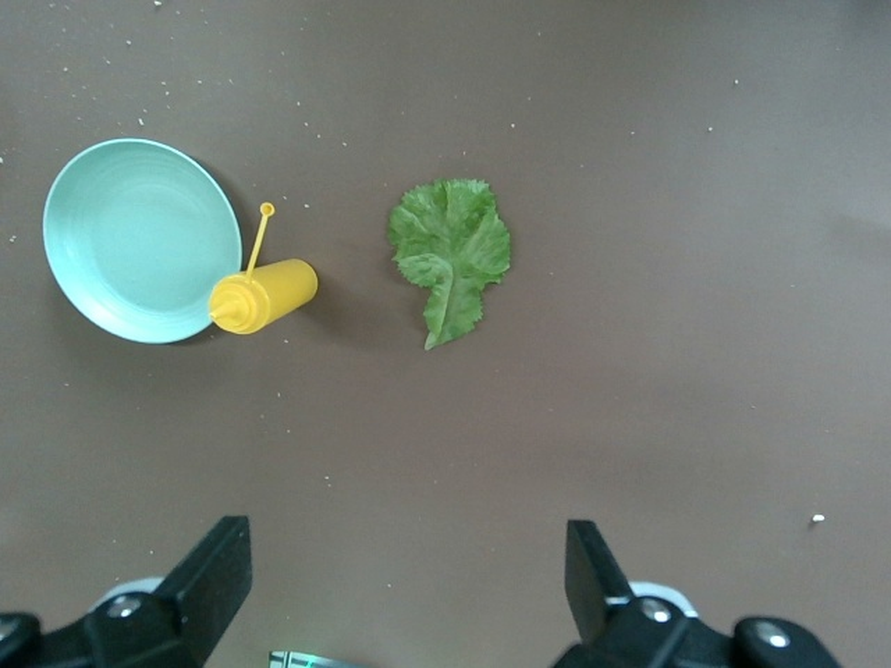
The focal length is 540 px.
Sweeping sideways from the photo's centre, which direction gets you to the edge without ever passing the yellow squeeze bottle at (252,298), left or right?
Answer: Right.
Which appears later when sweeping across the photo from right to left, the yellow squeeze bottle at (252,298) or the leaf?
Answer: The yellow squeeze bottle.
